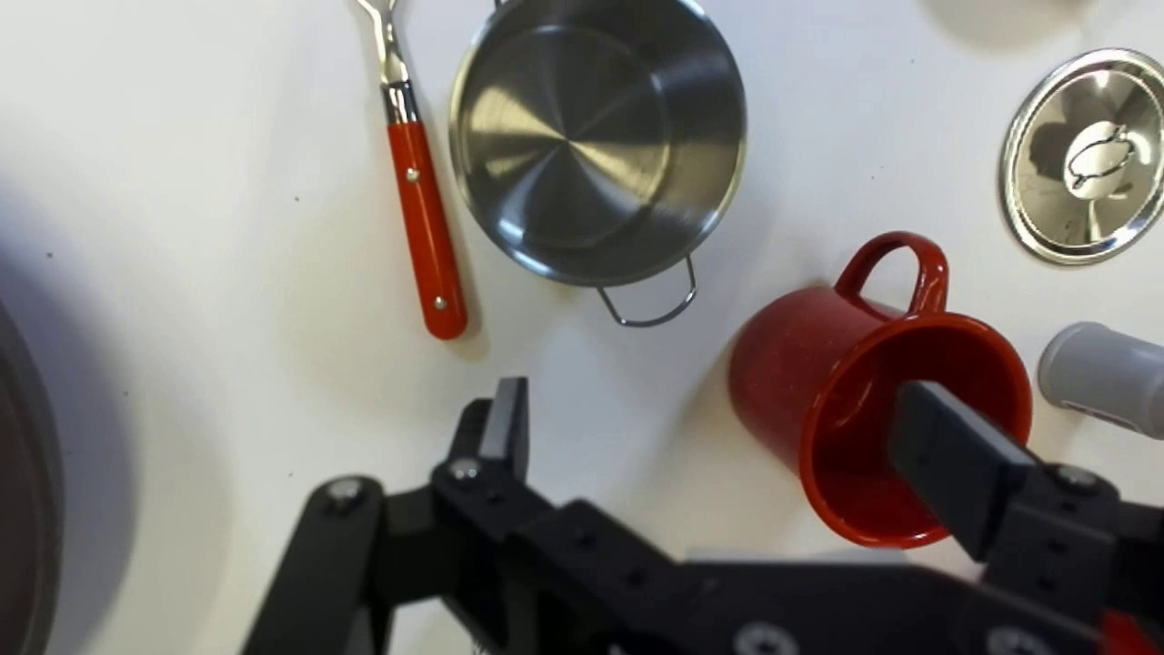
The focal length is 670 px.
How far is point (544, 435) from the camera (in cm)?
30.0
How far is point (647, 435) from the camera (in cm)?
30.9
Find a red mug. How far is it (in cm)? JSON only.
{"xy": [782, 373], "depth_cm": 25.2}
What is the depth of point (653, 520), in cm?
32.1
